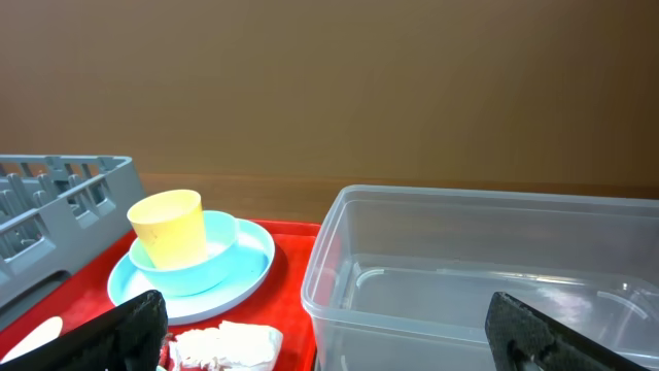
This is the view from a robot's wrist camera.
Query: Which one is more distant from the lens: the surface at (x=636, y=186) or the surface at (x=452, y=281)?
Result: Between the surface at (x=636, y=186) and the surface at (x=452, y=281), the greater distance from the camera belongs to the surface at (x=636, y=186).
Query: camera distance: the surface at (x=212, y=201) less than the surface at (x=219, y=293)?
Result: No.
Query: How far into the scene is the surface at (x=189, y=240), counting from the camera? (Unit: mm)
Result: The scene depth at the surface at (x=189, y=240) is 358 mm.
